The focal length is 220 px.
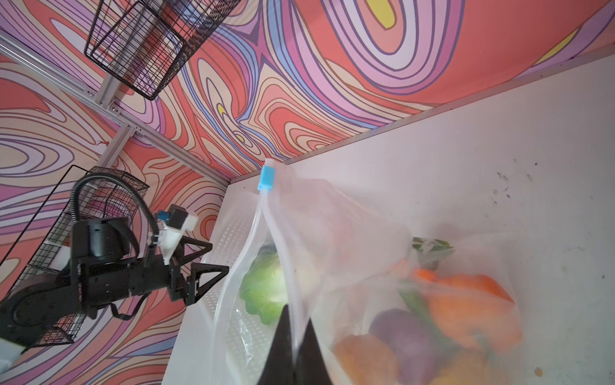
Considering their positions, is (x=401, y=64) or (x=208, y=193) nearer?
(x=401, y=64)

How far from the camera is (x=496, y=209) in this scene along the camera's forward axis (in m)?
0.31

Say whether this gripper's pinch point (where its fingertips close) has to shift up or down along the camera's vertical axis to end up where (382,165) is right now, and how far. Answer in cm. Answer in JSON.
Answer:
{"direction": "up", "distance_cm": 10.3}

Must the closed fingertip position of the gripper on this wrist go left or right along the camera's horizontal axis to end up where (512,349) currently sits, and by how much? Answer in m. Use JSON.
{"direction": "right", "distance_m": 0.248}

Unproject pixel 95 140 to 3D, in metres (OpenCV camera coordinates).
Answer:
(-0.595, -0.143, 0.642)

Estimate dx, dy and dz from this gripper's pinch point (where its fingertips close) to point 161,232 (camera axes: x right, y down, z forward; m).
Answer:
(-0.229, 0.015, 0.278)

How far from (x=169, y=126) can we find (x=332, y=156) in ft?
1.82

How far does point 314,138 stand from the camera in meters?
0.62

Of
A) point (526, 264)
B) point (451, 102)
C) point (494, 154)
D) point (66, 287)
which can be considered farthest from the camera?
point (451, 102)

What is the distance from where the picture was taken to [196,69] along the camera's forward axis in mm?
527

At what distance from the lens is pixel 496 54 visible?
1.204 feet

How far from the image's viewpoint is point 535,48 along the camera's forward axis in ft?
1.14

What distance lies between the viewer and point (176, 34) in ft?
1.41

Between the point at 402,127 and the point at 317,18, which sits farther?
the point at 402,127

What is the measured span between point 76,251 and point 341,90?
0.54m

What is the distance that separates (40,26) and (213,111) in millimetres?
402

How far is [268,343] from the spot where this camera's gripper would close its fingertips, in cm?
33.3

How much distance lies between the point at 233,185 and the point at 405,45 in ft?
2.34

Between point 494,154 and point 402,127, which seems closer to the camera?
point 494,154

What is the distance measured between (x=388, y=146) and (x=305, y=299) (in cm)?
46.1

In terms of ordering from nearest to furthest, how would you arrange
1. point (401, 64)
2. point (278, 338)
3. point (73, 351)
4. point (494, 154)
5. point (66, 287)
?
1. point (278, 338)
2. point (66, 287)
3. point (494, 154)
4. point (401, 64)
5. point (73, 351)

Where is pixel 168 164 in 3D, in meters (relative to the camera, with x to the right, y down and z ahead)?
(-0.463, -0.094, 0.789)

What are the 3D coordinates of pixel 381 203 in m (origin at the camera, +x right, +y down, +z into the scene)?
(0.172, 0.022, 0.427)

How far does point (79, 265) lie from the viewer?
1.013 ft

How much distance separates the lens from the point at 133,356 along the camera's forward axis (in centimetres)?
63.6

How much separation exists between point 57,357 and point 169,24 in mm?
778

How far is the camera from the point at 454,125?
1.328 feet
